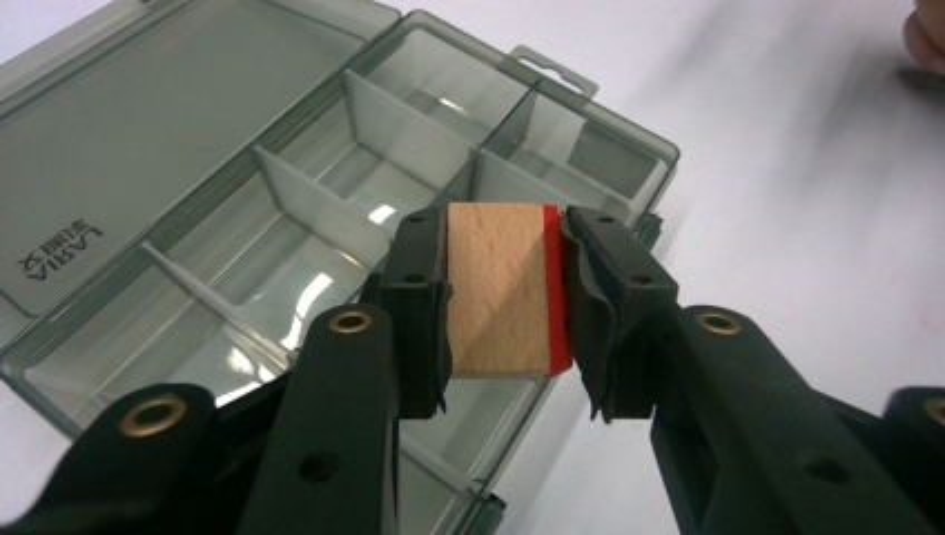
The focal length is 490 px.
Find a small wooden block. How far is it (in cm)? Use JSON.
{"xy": [502, 253], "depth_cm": 10.1}
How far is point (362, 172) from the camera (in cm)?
21.9
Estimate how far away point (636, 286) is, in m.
0.076
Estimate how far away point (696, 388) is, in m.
0.064
